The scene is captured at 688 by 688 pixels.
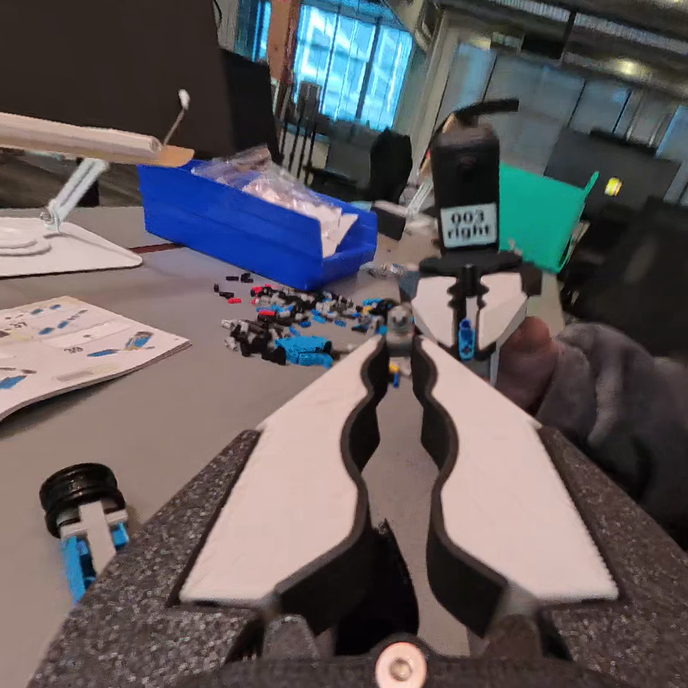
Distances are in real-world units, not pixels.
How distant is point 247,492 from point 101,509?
0.549 ft

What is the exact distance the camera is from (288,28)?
417.6 cm

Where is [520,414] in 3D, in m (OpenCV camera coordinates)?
(0.040, 0.016, 0.093)

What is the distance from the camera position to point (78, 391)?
1.092 feet

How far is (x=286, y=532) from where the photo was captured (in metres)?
0.072

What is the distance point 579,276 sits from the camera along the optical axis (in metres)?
3.176

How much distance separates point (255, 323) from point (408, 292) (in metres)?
0.250

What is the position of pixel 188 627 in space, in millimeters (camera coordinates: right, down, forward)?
(-20, 38, 60)

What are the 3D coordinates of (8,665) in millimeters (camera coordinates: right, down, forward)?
(-122, 120, 173)

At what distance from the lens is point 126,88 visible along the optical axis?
50.1cm

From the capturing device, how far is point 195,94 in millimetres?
568

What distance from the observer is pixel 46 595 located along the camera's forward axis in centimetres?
19.9

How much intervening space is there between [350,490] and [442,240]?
289 millimetres

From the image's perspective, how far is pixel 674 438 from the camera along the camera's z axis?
333 millimetres

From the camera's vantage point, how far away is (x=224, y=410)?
1.133ft

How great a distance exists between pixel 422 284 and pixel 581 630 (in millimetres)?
248
